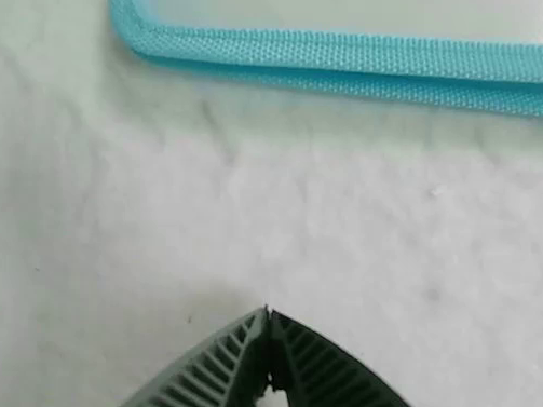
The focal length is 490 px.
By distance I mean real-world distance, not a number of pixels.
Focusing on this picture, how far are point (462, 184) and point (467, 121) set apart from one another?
2.1 cm

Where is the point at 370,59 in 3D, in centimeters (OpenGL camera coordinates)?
(3.2, 4.6, -15.8)

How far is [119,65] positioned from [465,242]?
0.137 m

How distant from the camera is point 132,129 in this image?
0.593 feet

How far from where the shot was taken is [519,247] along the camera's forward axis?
14.6 centimetres

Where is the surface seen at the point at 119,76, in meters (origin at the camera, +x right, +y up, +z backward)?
(-0.055, 0.046, -0.184)

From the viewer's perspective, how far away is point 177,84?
180 mm

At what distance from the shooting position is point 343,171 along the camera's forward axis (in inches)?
6.35

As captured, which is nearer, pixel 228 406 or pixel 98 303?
pixel 228 406

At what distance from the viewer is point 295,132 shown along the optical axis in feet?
0.550

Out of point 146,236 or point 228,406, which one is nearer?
point 228,406

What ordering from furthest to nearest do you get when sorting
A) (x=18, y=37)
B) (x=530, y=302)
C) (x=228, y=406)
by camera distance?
(x=18, y=37), (x=530, y=302), (x=228, y=406)

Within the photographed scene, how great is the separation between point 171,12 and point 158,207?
0.074 m

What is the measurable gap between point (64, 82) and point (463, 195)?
151mm

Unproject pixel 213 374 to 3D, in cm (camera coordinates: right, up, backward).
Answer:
(-1.3, -3.7, -10.4)

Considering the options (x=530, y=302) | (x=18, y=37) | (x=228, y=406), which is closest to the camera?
(x=228, y=406)

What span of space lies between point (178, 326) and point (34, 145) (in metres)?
0.086

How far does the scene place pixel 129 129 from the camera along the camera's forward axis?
0.181 meters

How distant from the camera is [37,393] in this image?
0.165 metres

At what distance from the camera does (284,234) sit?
0.161m

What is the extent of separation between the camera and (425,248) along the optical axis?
0.496 feet

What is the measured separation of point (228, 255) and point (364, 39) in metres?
0.084
